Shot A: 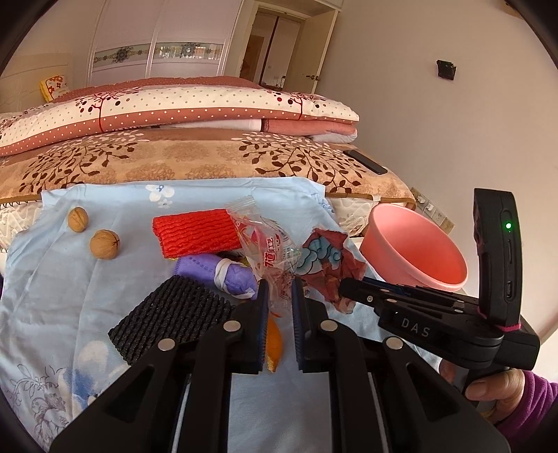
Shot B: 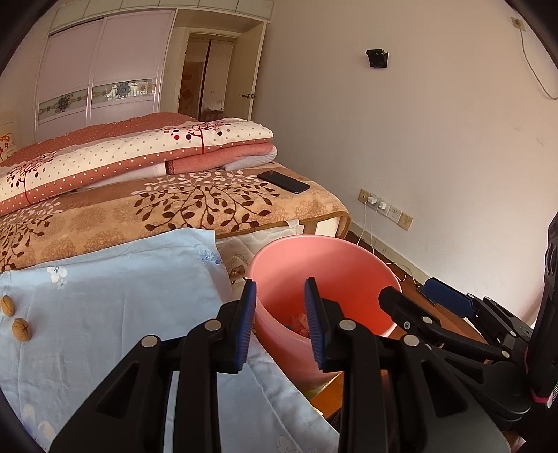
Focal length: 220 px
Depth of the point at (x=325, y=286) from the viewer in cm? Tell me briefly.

Looks like 39.8 cm.

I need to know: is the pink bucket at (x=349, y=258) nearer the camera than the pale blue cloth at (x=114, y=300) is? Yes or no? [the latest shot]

no

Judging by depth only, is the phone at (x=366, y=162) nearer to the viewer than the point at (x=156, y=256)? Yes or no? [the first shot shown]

no

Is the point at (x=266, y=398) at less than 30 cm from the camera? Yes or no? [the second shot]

yes

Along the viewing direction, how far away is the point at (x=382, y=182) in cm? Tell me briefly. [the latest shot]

123.5 cm, roughly.

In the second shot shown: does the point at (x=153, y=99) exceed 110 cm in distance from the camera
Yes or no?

yes

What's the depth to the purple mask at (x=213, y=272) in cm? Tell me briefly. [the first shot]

About 18.4 cm.

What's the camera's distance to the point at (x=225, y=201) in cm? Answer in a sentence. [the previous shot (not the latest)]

It's about 32.4 cm away.

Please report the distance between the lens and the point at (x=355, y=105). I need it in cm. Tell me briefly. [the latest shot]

Maybe 125.1 cm.

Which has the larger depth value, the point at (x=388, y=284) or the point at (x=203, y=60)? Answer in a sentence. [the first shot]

The point at (x=203, y=60) lies farther out.

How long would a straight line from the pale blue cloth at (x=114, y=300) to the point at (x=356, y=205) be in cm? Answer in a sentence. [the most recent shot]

It comes to 146.7 cm.

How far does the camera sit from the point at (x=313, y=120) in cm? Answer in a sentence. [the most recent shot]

The depth is 161.4 cm.

